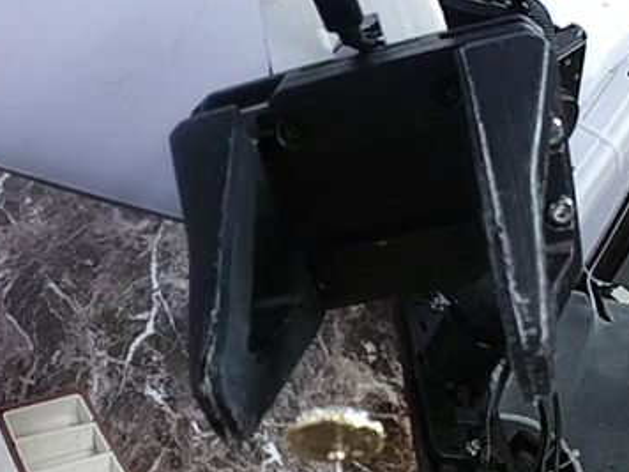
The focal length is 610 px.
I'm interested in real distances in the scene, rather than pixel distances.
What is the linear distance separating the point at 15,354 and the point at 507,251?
39.4 centimetres

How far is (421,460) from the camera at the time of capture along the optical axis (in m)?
0.433

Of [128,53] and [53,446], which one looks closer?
[53,446]

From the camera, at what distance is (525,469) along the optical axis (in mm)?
454

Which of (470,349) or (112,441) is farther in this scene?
(470,349)

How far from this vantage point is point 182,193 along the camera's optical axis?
13.4 cm

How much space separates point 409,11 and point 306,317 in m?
0.087

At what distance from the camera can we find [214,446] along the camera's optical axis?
0.391 m

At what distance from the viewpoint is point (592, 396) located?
0.554 meters

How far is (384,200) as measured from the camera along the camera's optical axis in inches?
6.23

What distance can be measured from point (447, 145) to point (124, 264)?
1.388ft

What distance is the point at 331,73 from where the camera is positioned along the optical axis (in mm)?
146

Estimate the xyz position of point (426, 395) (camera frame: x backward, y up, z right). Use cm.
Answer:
(-48.3, -13.2, 9.1)

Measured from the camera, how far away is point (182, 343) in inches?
18.17

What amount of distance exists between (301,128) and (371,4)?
4.1cm

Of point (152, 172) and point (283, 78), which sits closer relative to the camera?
point (283, 78)

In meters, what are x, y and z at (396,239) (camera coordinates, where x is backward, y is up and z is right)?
(-0.162, -0.001, 0.022)

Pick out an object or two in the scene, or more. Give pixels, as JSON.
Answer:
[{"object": "earring", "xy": [336, 433]}]
